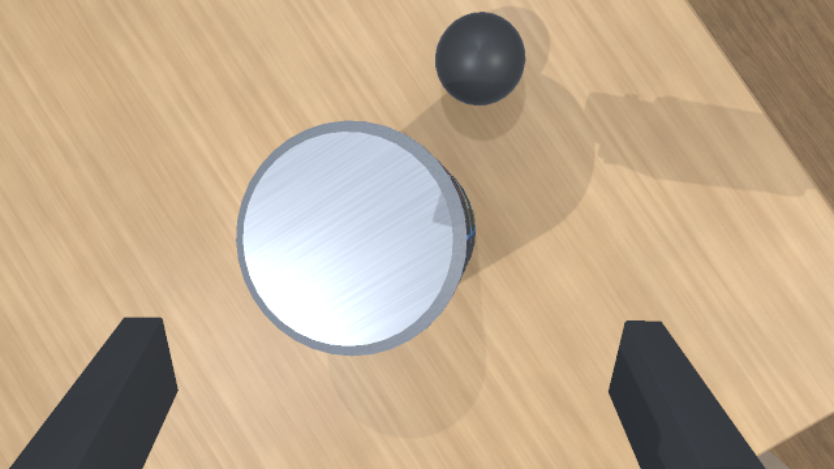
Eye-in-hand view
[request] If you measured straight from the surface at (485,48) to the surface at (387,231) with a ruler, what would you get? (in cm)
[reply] 10.5 cm
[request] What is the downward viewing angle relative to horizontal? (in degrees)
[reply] 83°
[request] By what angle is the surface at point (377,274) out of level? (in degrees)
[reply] 0°
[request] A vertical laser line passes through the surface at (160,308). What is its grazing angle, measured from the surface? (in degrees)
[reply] 90°
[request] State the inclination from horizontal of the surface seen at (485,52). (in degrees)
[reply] 10°
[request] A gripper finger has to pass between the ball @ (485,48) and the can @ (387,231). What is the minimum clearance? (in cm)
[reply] 2.9 cm
